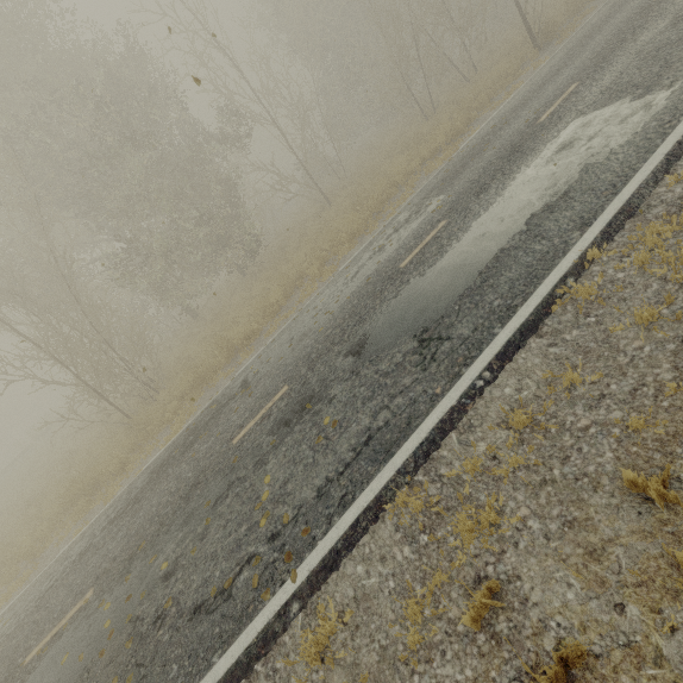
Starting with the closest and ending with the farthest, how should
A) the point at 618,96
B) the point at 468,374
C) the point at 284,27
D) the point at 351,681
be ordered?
the point at 351,681 → the point at 468,374 → the point at 618,96 → the point at 284,27

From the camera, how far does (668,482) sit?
9.06ft

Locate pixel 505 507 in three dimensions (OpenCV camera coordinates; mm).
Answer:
(1466, 1491, 3409)

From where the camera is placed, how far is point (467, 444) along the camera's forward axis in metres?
4.12

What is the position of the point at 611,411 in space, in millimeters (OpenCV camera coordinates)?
(2413, 626, 3426)

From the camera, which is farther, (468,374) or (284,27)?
(284,27)

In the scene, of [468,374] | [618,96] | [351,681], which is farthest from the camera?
[618,96]

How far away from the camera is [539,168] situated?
732 cm

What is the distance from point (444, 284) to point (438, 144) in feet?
33.3

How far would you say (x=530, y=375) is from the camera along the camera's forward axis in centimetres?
426

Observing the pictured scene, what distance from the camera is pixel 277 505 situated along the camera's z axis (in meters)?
5.16

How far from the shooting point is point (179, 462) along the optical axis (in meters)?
8.52

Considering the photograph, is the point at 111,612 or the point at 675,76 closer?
the point at 111,612

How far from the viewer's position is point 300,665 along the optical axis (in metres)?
3.54

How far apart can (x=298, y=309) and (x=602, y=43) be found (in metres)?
10.9

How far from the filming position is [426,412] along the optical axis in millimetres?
4679

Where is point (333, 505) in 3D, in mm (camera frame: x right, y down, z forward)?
(-94, 1967, 4544)

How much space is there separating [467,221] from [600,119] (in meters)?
2.91

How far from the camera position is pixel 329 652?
347 centimetres

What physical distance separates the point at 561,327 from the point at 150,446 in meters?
11.2

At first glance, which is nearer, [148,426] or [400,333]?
[400,333]

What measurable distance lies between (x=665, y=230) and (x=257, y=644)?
644cm
